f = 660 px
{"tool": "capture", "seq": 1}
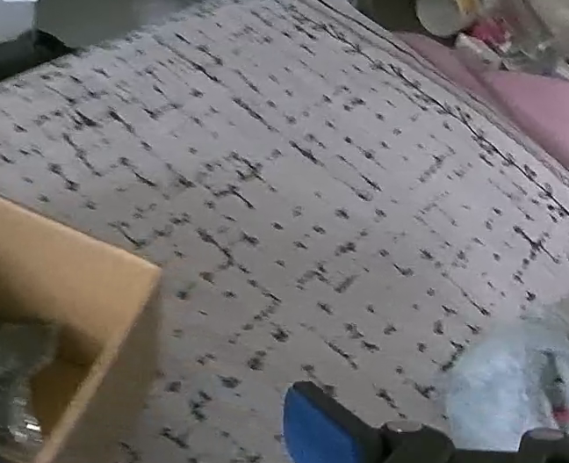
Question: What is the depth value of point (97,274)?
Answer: 25.8 centimeters

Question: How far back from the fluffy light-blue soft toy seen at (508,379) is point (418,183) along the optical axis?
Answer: 16.2 centimeters

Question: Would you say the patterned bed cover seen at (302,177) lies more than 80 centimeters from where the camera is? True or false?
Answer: False

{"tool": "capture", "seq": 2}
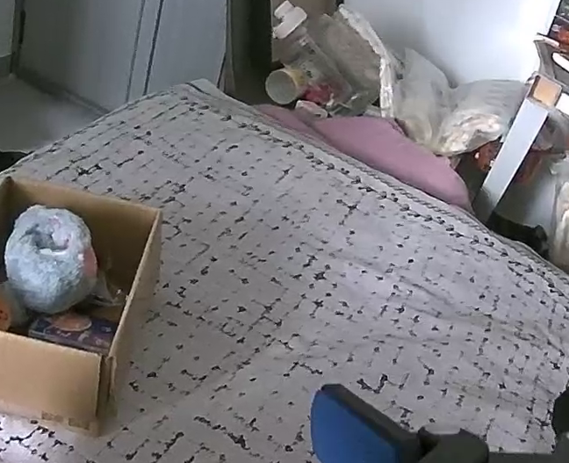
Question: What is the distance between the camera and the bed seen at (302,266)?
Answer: 71.2 centimeters

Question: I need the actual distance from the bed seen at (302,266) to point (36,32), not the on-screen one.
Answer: 140.2 centimeters

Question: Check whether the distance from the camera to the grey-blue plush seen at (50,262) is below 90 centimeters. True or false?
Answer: True

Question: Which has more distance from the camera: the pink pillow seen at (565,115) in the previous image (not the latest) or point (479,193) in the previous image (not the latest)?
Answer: The pink pillow seen at (565,115) in the previous image (not the latest)

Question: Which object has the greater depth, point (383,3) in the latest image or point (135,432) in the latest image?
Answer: Point (383,3) in the latest image

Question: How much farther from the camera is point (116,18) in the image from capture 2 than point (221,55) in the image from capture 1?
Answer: 110.3 centimeters

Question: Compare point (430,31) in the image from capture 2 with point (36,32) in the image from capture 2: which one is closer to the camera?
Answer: Point (430,31) in the image from capture 2

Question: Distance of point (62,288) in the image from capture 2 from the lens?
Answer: 48.7 centimeters

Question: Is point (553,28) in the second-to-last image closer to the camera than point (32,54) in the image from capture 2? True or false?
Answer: True

